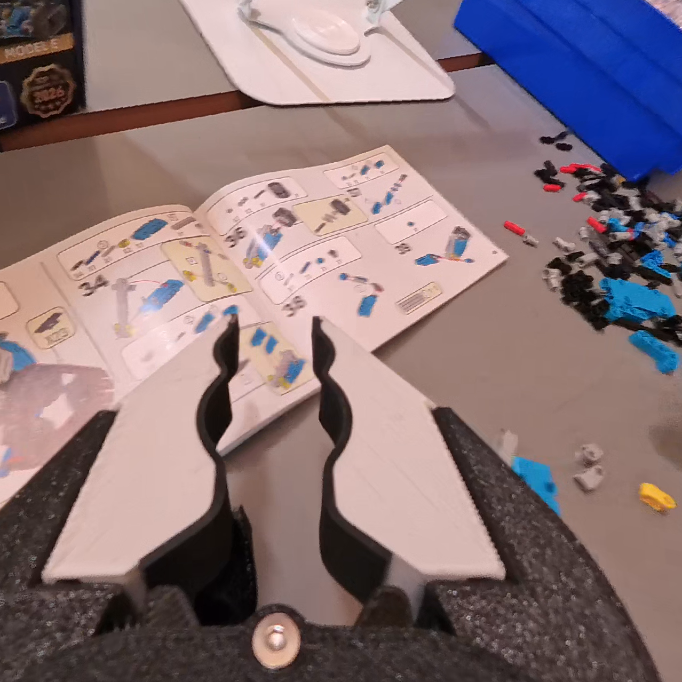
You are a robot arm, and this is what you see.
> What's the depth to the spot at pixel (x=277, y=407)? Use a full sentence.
In this image, the depth of the spot at pixel (x=277, y=407) is roughly 185 millimeters.
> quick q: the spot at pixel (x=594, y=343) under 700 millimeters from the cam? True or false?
True.
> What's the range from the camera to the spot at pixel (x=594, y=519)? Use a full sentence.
The camera sees the spot at pixel (x=594, y=519) at a depth of 242 millimeters.
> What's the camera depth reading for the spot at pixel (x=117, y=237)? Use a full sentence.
In this image, the depth of the spot at pixel (x=117, y=237) is roughly 198 millimeters.
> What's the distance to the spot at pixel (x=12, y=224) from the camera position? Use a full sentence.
The distance between the lens and the spot at pixel (x=12, y=224) is 197 millimeters.
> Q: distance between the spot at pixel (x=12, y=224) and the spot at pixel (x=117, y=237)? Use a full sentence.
A string stretched from the spot at pixel (x=12, y=224) to the spot at pixel (x=117, y=237) would measure 57 millimeters.
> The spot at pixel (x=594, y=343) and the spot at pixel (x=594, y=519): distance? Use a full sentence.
Measured point to point, the spot at pixel (x=594, y=343) and the spot at pixel (x=594, y=519) are 125 millimeters apart.
